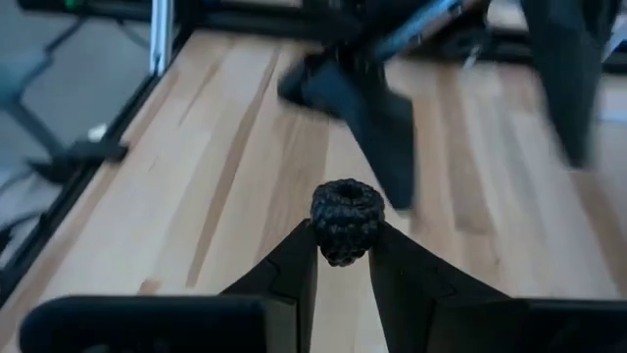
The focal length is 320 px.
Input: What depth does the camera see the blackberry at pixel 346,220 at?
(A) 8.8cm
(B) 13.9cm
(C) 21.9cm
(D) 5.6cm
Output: (A) 8.8cm
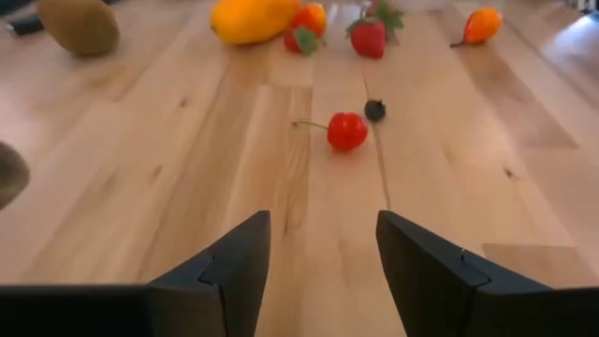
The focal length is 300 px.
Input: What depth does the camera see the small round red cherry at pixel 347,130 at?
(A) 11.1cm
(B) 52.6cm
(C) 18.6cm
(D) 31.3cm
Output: (C) 18.6cm
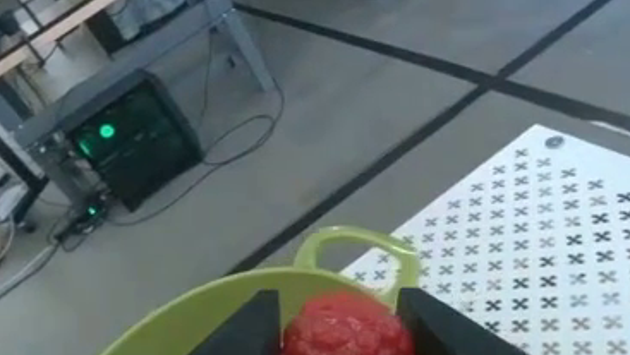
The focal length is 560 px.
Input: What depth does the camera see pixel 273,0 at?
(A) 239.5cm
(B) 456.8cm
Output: (B) 456.8cm
